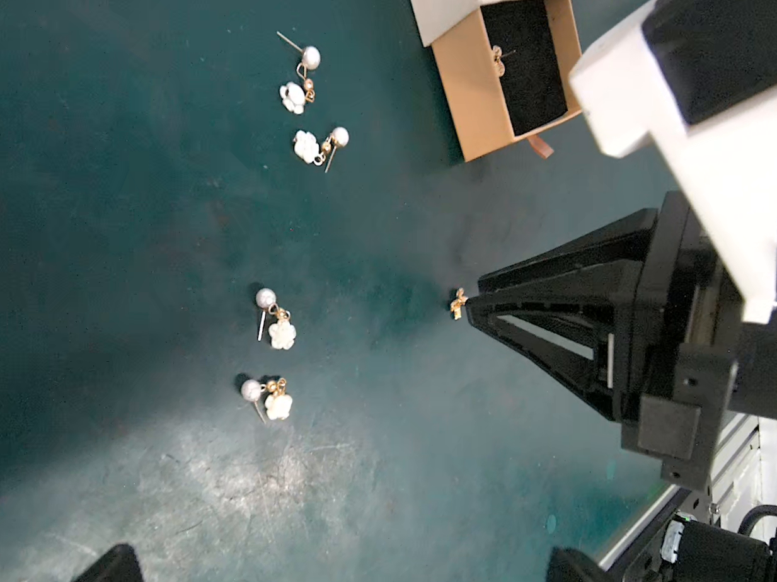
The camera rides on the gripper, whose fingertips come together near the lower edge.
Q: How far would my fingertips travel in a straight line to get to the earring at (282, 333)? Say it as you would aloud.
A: ten centimetres
